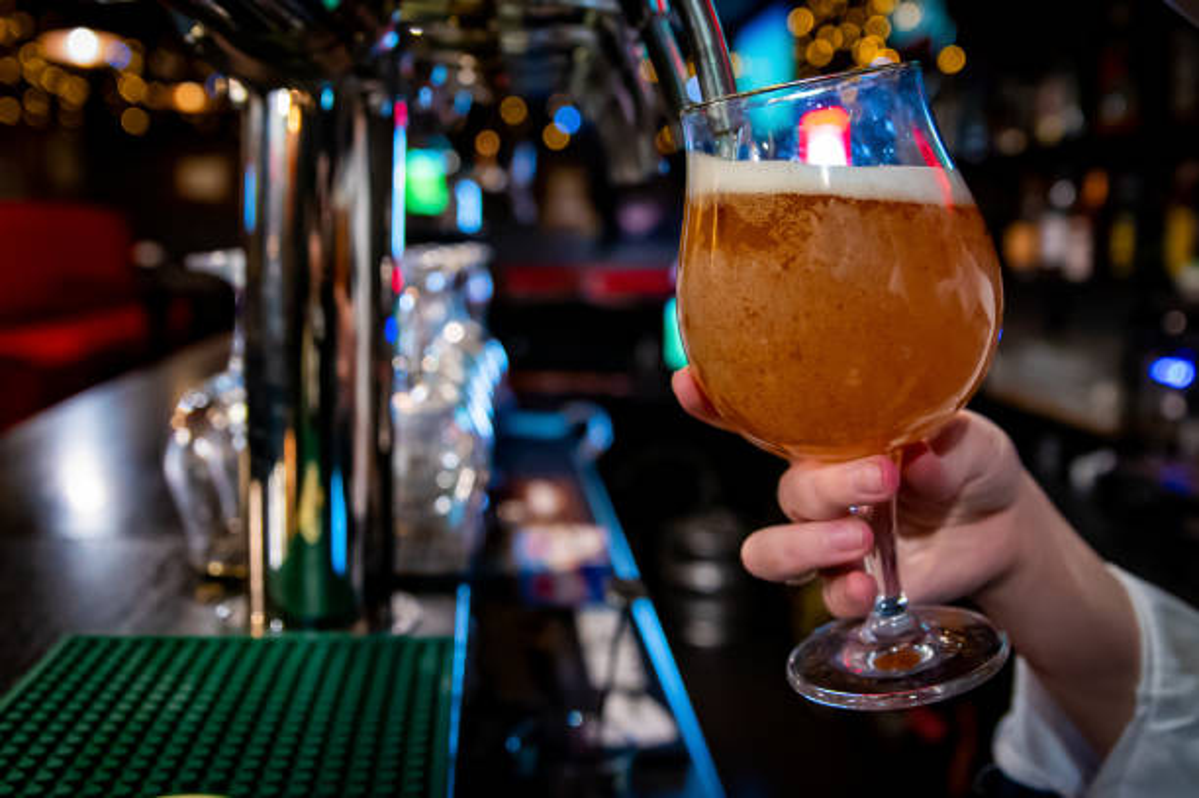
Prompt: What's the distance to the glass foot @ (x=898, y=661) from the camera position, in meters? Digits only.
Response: 0.459

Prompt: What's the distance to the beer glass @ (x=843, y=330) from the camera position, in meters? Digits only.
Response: 0.430

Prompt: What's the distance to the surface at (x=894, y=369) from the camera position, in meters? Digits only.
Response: 0.434

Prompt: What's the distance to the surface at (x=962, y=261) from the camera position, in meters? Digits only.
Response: 0.438

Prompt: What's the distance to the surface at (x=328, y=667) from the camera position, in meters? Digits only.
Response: 0.533

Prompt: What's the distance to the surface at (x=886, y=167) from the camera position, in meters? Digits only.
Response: 0.436

